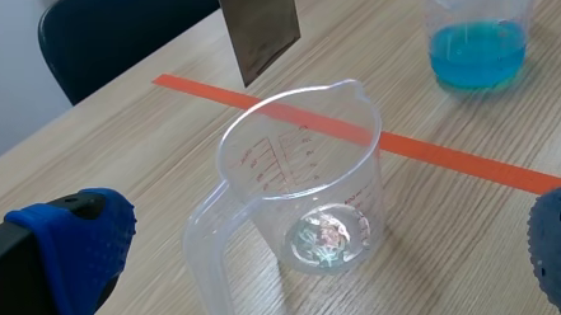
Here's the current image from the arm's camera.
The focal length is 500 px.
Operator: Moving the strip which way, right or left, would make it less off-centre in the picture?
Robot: left
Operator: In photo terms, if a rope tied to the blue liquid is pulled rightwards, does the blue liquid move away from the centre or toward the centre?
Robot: away from the centre
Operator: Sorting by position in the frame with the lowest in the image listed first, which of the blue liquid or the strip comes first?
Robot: the strip
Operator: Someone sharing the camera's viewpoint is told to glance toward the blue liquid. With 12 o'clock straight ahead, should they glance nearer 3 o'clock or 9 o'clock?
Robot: 3 o'clock
